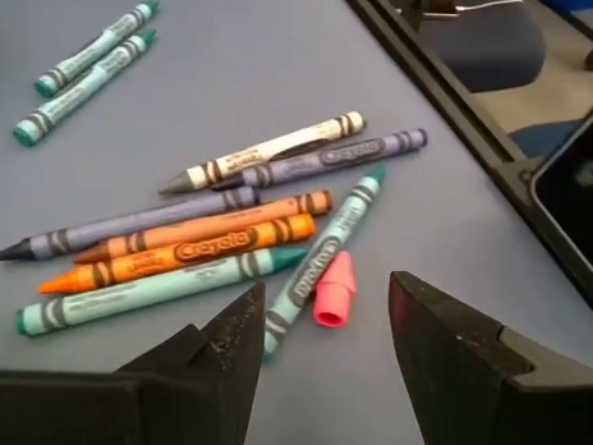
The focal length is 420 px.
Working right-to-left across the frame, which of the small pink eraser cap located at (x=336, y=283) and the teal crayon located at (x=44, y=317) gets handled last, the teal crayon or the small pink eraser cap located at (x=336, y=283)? the teal crayon
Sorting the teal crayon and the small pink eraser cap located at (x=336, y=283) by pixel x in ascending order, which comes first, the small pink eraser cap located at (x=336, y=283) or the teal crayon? the teal crayon
